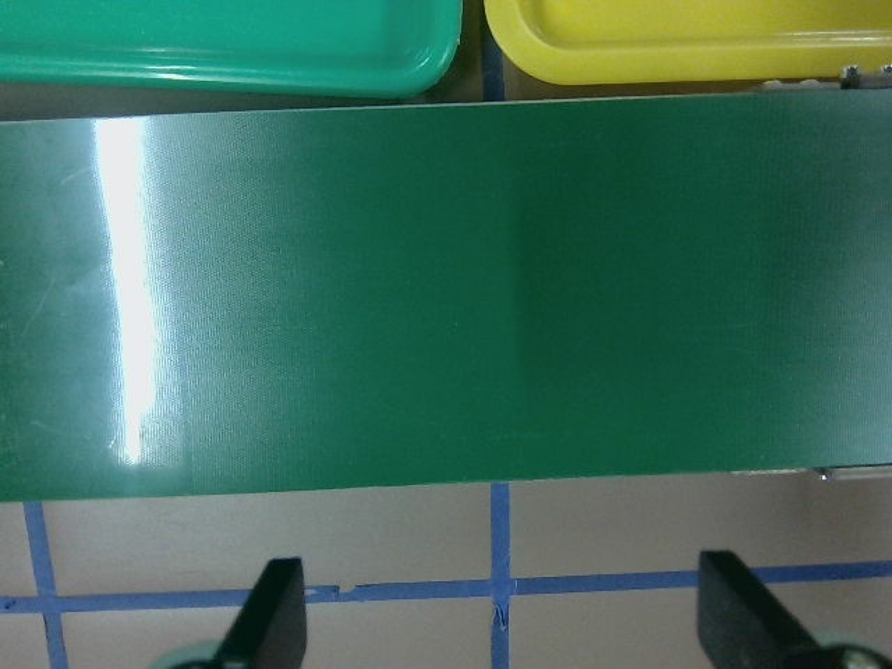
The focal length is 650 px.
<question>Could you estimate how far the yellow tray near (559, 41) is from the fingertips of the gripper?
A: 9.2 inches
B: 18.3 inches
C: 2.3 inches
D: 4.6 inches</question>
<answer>A</answer>
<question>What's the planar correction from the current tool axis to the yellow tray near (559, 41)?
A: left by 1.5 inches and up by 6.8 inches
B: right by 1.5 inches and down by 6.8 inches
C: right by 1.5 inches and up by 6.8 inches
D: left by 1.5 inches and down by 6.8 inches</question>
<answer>C</answer>
